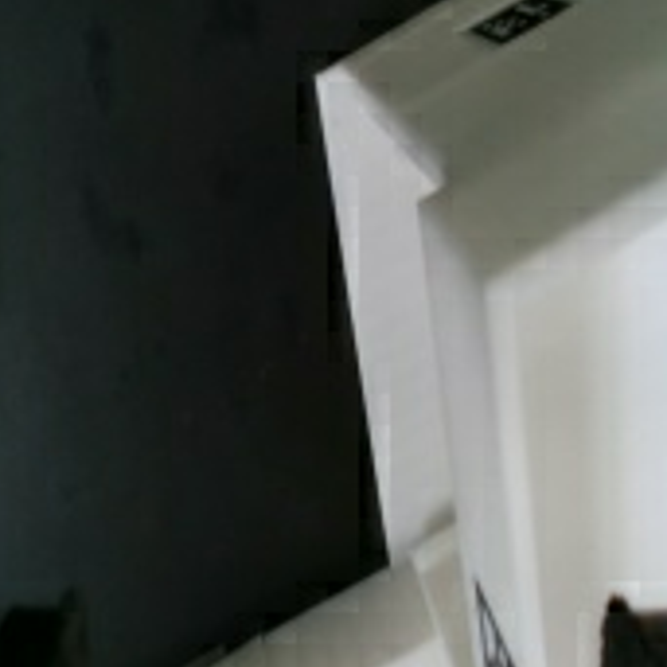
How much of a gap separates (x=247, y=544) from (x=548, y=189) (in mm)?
152

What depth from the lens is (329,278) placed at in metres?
0.215

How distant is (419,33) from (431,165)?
2.82 inches

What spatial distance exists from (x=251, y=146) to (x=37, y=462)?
0.094 meters

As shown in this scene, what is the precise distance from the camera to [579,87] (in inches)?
4.93

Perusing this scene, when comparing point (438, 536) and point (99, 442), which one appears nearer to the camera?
point (99, 442)

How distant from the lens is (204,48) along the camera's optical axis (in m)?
0.190

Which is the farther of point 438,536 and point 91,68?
point 438,536

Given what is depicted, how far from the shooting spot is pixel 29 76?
0.591 feet

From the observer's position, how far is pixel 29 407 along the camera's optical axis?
7.84 inches

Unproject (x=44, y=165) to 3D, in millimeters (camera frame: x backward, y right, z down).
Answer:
(-186, -89, -29)

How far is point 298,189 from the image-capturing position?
206 mm

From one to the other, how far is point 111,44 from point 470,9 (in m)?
0.108

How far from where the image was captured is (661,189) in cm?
9.6

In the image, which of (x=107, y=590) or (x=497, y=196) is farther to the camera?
(x=107, y=590)

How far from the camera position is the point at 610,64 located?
12.7 centimetres

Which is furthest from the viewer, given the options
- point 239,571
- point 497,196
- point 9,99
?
point 239,571

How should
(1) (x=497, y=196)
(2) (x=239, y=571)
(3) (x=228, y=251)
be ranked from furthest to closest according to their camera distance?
(2) (x=239, y=571), (3) (x=228, y=251), (1) (x=497, y=196)

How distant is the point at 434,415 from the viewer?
23.5 centimetres

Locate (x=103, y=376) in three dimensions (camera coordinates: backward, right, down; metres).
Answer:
(-0.203, -0.077, 0.008)

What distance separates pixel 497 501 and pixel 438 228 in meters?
0.028

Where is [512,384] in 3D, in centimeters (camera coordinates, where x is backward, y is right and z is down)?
(-9.6, 2.7, 0.4)

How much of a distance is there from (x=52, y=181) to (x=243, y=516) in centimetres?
9.2
